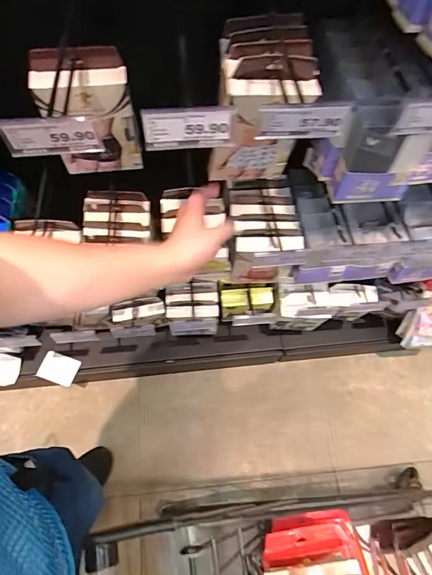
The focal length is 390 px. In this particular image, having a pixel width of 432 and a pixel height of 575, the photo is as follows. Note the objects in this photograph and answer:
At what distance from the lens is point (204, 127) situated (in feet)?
1.37

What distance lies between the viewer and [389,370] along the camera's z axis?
127.3cm

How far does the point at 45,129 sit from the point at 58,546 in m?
0.42

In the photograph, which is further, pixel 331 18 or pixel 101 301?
pixel 331 18

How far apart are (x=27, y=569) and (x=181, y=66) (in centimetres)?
80.4

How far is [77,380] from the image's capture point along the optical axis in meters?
1.23

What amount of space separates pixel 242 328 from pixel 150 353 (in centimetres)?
28.9

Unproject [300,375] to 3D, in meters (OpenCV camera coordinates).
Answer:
(0.274, 0.287, 1.255)

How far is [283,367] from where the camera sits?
125.9 centimetres

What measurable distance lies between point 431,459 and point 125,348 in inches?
38.09

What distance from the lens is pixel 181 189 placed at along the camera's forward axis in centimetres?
78.1

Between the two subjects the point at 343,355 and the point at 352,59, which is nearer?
the point at 352,59

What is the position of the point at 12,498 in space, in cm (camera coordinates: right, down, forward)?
(-19.0, 19.7, 35.8)

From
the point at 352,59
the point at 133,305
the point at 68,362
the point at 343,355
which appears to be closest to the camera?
the point at 352,59

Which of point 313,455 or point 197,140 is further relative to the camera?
point 313,455

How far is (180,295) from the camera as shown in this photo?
3.228ft

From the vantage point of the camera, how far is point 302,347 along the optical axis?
120.7 centimetres

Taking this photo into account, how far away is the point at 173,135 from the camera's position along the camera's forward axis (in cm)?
41.9

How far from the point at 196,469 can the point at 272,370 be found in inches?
14.90

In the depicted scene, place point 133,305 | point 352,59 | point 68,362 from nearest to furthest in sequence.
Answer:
1. point 352,59
2. point 133,305
3. point 68,362

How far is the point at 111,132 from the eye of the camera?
0.60 meters

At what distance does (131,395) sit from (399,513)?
2.621 ft

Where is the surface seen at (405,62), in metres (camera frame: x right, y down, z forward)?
(0.273, -0.324, 0.559)
